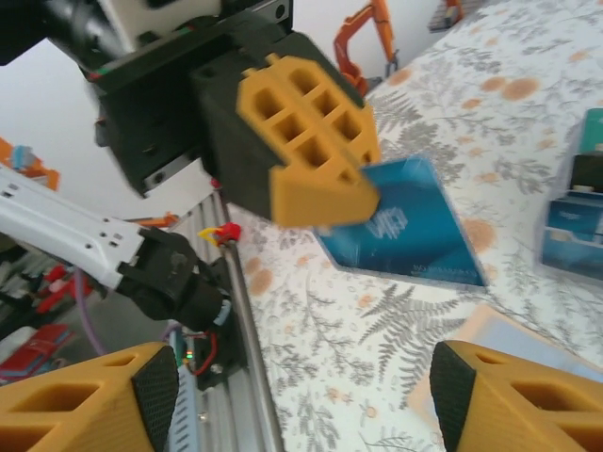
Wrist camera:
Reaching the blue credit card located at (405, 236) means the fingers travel 3.8 cm to the right, 0.7 cm up and 5.3 cm forward.
